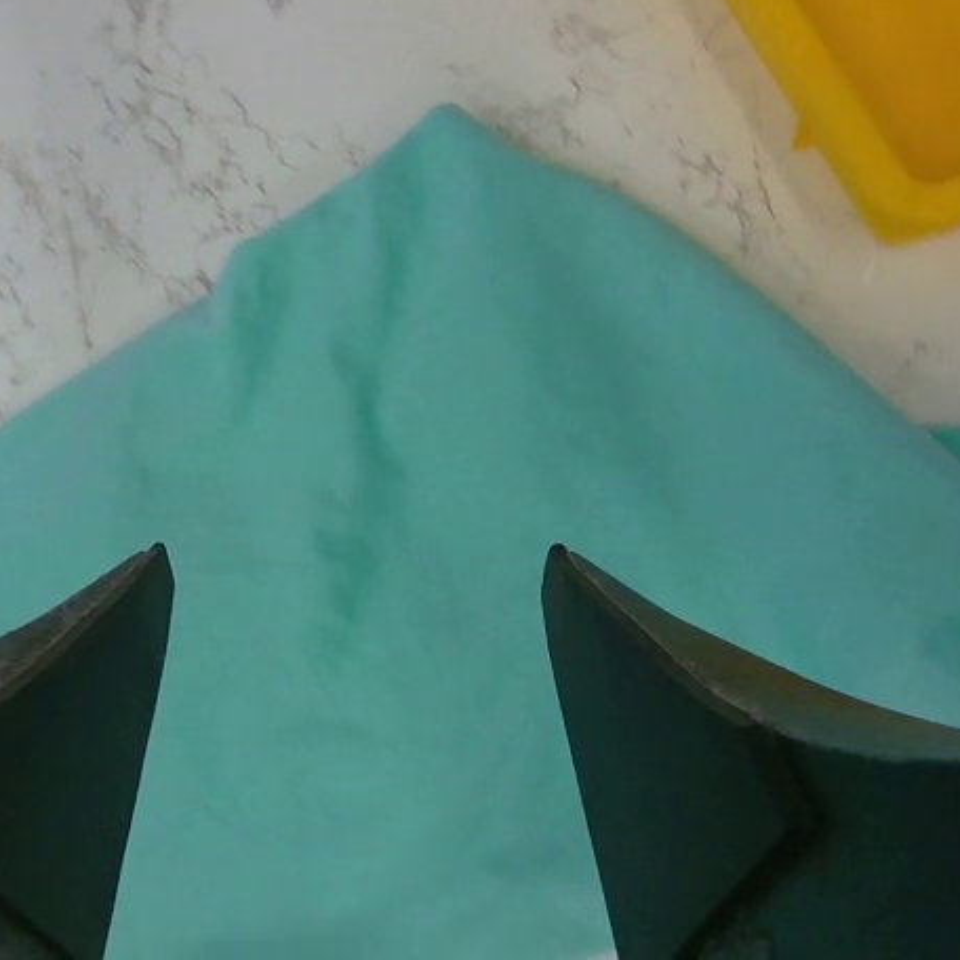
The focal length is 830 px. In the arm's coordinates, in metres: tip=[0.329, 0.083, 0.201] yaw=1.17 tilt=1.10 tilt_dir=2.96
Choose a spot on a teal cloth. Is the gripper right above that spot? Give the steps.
Teal cloth: at (474, 365)
Where the gripper would land: (549, 595)
Error right in the image ≈ -0.027 m
Error up in the image ≈ 0.096 m
Image right, in the arm's axes = (cos(yaw), sin(yaw)) = (cos(1.17), sin(1.17)) = (0.390, 0.921)
Image up, in the arm's axes = (-sin(yaw), cos(yaw)) = (-0.921, 0.390)
Move = error right × image right + error up × image up = -0.027 × (0.390, 0.921) + 0.096 × (-0.921, 0.390) = (-0.099, 0.013) m
Target = tip + move = (0.329, 0.083) + (-0.099, 0.013) = (0.230, 0.096) m
Length of the move = √((-0.099)² + 0.013²) = 0.100 m
Lined up (within 0.02 m)? 0.100 ≥ 0.02, so no
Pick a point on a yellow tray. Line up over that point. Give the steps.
Yellow tray: at (904, 53)
Where the gripper would land: (549, 595)
Error right in the image ≈ 0.141 m
Error up in the image ≈ 0.195 m
Image right, in the arm's axes = (cos(yaw), sin(yaw)) = (cos(1.17), sin(1.17)) = (0.390, 0.921)
Image up, in the arm's axes = (-sin(yaw), cos(yaw)) = (-0.921, 0.390)
Move = error right × image right + error up × image up = 0.141 × (0.390, 0.921) + 0.195 × (-0.921, 0.390) = (-0.125, 0.206) m
Target = tip + move = (0.329, 0.083) + (-0.125, 0.206) = (0.204, 0.289) m
Length of the move = √((-0.125)² + 0.206²) = 0.241 m
Already lined up (within 0.02 m)? 0.241 ≥ 0.02, so no
